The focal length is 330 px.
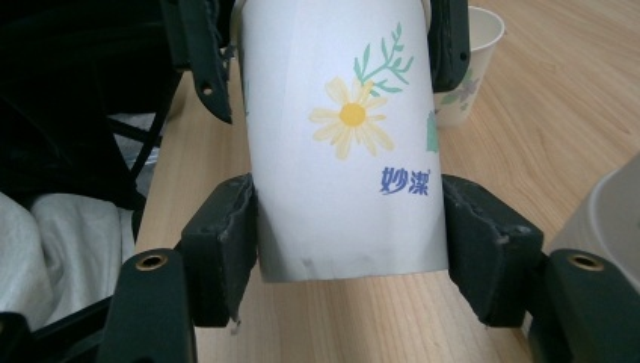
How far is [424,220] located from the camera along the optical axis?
79 mm

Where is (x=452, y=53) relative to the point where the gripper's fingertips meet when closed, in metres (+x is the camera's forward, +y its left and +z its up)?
(0.002, -0.038, 0.051)

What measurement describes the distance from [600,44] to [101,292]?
1.726 ft

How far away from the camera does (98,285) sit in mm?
270

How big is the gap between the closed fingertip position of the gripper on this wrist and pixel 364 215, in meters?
0.035

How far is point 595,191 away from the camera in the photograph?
0.128 metres

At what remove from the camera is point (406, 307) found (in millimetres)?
203

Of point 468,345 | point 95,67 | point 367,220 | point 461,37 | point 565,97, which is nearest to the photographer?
point 367,220

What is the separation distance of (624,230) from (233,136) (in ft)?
0.998

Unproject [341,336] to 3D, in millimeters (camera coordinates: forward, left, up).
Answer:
(199, -14, -94)

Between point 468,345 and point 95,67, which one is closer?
point 468,345

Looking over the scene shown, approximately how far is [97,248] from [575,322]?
344 millimetres

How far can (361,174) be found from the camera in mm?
78

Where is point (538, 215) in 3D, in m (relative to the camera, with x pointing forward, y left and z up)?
(0.228, -0.153, -0.024)

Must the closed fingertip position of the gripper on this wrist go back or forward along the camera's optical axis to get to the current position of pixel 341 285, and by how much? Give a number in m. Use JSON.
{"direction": "forward", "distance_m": 0.107}

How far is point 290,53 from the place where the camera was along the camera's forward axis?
0.241 ft

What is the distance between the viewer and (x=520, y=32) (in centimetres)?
37.3

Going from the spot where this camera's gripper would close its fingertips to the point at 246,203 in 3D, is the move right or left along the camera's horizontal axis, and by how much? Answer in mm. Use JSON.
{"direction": "left", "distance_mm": 27}

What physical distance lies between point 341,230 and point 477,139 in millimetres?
246

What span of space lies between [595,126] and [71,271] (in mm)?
446

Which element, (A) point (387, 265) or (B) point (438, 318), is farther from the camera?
(B) point (438, 318)

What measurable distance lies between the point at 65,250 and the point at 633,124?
48.0 cm

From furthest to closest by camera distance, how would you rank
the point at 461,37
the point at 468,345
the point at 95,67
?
the point at 95,67, the point at 468,345, the point at 461,37

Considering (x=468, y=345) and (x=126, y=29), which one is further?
(x=126, y=29)

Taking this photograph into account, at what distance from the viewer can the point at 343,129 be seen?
7.8 cm

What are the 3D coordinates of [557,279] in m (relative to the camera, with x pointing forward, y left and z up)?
(0.061, -0.045, -0.018)

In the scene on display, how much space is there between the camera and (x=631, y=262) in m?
0.106
